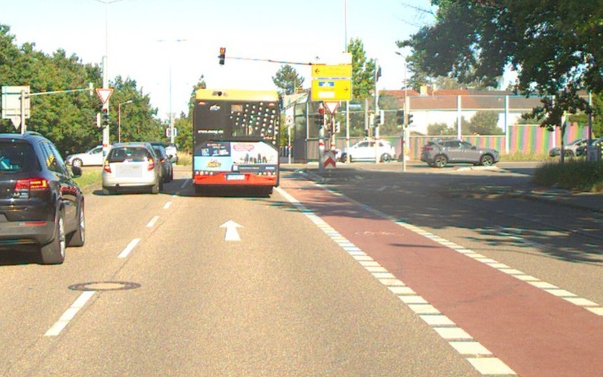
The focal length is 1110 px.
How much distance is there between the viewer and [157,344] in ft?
28.5

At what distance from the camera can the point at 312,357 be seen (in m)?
8.29

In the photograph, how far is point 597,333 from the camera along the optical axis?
9.57 m

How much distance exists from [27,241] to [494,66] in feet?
91.3

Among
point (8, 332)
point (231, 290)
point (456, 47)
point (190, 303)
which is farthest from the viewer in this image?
point (456, 47)

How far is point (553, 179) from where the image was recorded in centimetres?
3838

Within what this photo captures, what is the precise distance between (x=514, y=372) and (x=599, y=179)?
27.5m

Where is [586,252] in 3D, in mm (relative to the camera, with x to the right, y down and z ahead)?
(4465, 942, 17564)

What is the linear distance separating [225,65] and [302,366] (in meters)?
47.4

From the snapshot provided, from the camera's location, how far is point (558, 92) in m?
40.7

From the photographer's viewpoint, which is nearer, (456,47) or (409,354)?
(409,354)

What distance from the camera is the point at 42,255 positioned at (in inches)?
544

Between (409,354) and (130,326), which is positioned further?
(130,326)

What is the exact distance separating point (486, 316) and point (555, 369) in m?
2.46

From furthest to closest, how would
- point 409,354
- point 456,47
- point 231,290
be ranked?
1. point 456,47
2. point 231,290
3. point 409,354

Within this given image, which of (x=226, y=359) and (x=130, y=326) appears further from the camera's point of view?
(x=130, y=326)

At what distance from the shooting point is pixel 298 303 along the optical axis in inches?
436

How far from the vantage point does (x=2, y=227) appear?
13.3m

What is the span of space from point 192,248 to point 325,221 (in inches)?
270

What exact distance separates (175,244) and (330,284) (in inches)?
203

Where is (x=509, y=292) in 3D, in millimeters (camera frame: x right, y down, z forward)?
(2258, 1073, 12156)

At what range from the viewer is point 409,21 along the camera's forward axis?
37.2 metres

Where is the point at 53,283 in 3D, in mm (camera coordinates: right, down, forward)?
(-2798, 1016, 12493)
